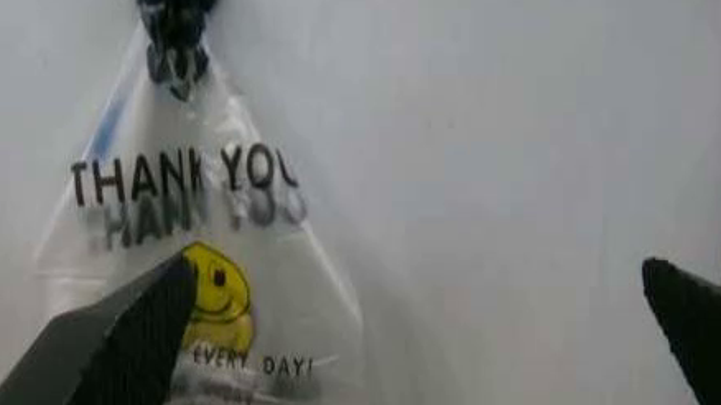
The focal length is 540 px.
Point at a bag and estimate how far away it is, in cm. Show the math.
Location: (176, 173)
Endpoints: (45, 282), (306, 197)
Span in the image = sqrt((306 - 45)^2 + (282 - 197)^2) = 274 px
Physical span ≈ 25.4 cm
Depth = focal length * physical span / span in the image = 540 * 25.4 / 274 = 50.1 cm
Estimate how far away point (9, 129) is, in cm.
49.8
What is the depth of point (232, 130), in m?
0.465
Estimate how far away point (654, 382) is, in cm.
54.6
